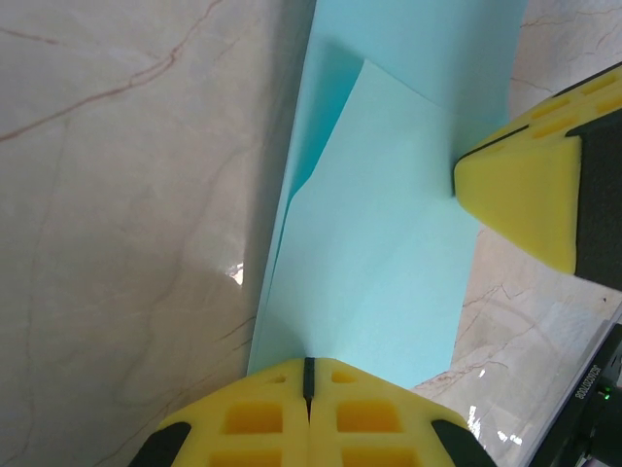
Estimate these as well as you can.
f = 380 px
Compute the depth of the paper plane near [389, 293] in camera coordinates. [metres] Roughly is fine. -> 0.11 m or so.
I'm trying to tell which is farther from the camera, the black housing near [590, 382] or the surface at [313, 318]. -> The black housing near [590, 382] sits farther back.
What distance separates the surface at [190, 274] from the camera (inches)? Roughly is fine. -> Looks like 3 in.
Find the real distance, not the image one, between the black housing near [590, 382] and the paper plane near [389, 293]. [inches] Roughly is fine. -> I get 13 in.
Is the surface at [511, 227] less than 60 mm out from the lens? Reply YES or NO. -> NO
